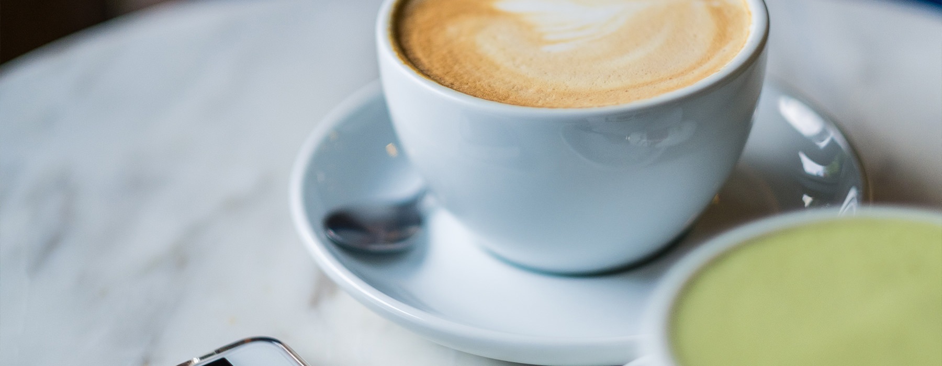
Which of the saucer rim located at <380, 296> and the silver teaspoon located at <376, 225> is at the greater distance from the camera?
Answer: That's the silver teaspoon.
